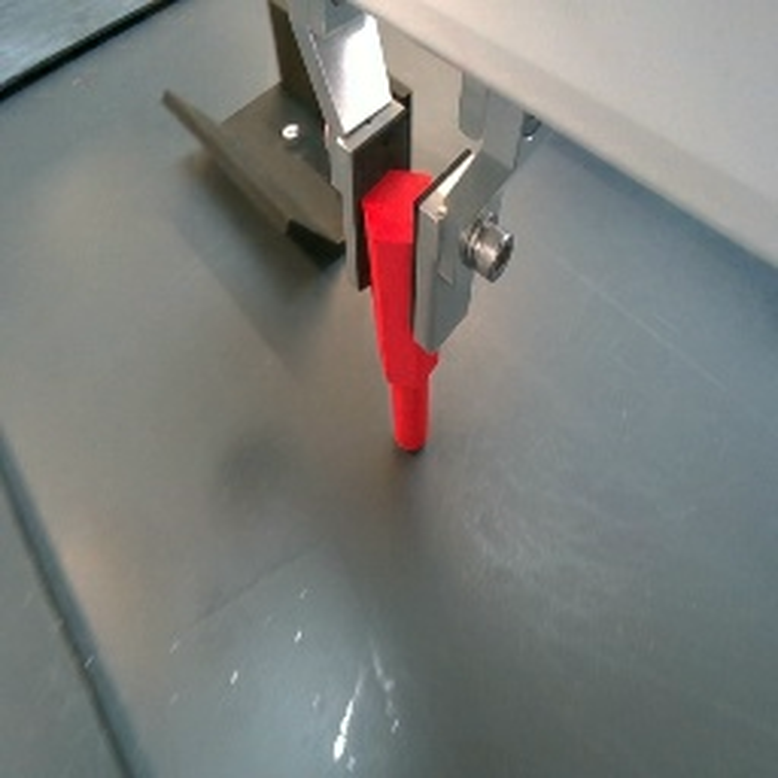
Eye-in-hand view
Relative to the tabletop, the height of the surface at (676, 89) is 15.4 cm.
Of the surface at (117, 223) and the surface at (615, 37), the surface at (615, 37) is higher.
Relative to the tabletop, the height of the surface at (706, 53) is 15.8 cm.
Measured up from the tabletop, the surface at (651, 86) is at 15.4 cm.
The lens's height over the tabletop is 19.0 cm.
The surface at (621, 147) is 14.6 cm above the tabletop.
